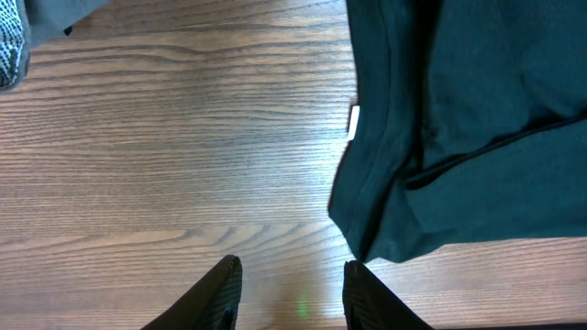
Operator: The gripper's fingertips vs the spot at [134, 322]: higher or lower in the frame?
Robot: Higher
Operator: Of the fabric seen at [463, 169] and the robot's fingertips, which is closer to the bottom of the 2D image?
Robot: The robot's fingertips
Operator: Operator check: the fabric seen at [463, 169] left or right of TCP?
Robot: Right
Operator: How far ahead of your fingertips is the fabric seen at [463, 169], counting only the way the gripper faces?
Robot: 128 mm
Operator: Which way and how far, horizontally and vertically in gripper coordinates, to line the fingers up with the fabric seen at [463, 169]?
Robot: Right by 127 mm / down by 28 mm
